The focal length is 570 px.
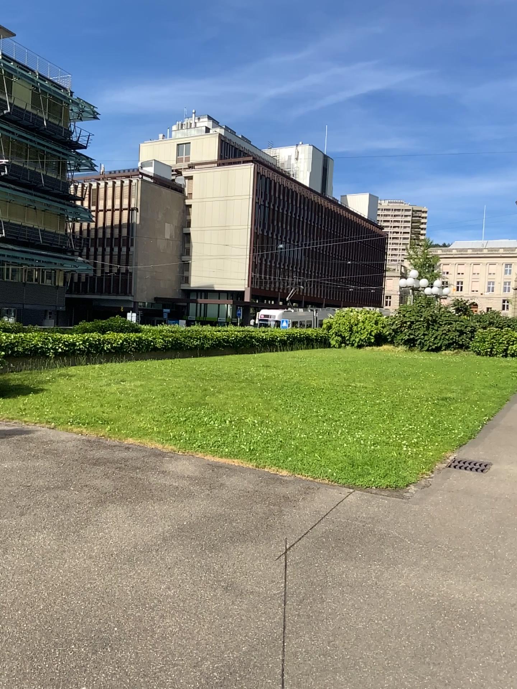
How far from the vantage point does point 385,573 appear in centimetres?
336

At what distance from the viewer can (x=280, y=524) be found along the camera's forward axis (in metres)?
4.02

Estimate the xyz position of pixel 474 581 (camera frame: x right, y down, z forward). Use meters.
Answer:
(1.24, 1.40, 3.28)

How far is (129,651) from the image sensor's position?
8.20 feet

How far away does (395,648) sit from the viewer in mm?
2609

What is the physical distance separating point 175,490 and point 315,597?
199 cm

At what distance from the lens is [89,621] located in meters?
2.71

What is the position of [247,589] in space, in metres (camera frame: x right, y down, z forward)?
(-0.05, 1.36, 3.08)

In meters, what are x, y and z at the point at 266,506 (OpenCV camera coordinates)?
(0.07, 1.30, 4.42)

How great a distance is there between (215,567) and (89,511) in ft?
4.15

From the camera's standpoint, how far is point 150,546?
3.59 m

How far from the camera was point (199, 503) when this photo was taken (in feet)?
14.6

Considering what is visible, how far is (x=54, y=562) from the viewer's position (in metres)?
3.28

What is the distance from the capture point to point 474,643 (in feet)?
8.72
